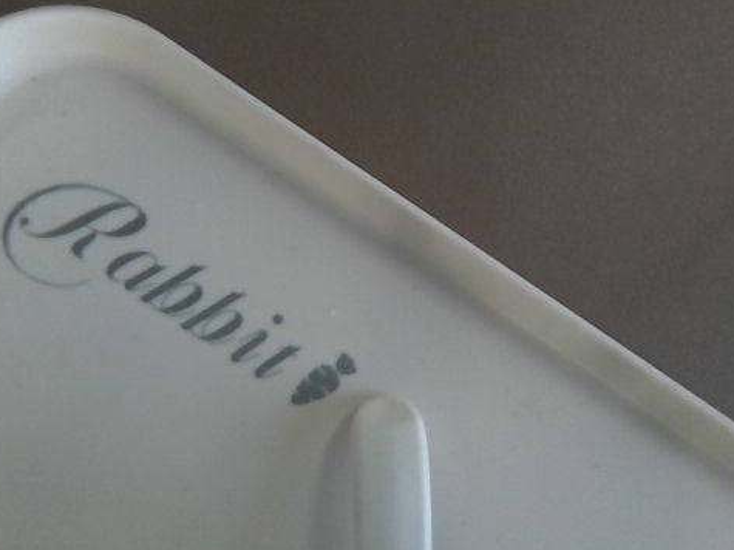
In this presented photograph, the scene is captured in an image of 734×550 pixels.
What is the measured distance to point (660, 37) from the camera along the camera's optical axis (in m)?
0.202

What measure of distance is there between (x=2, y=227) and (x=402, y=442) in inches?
4.21

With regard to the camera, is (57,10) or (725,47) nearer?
(57,10)

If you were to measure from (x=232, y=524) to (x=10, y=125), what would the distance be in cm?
10.8

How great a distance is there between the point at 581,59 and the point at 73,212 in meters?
0.140

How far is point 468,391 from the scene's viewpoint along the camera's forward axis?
176mm

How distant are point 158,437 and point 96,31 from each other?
9.7cm

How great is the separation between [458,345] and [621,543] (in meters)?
0.062

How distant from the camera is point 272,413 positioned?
0.558ft

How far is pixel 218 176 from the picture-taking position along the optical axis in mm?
178

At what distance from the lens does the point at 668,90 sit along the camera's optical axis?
199 mm

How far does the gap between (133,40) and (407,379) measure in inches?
4.14

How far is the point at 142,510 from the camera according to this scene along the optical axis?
16.4 centimetres

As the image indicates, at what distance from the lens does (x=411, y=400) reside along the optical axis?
174mm

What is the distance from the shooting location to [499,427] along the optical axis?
175 millimetres

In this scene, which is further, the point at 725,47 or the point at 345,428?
the point at 725,47

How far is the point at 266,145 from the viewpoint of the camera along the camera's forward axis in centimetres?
17.8

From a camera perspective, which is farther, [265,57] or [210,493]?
[265,57]

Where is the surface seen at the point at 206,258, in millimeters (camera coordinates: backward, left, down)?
(-175, 39, -4)

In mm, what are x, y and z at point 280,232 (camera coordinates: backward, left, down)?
(-178, 21, -11)

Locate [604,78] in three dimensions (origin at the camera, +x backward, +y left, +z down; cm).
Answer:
(-19.8, -6.7, -5.6)
